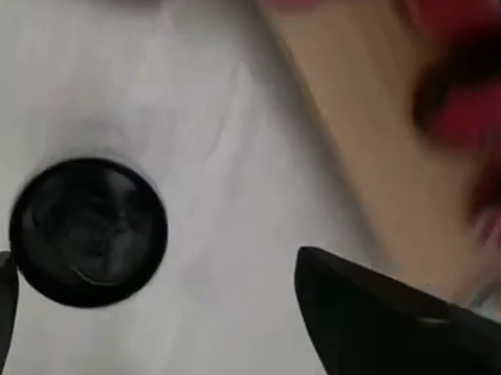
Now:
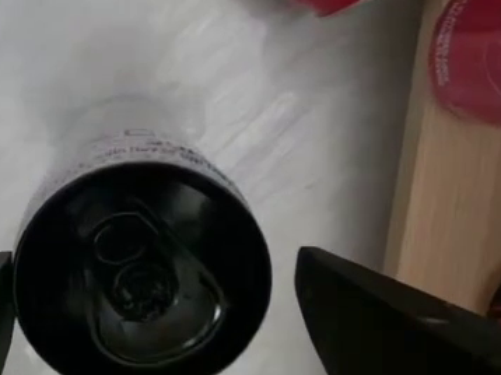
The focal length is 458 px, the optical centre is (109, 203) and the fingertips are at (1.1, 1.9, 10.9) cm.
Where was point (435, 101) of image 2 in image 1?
[281, 8]
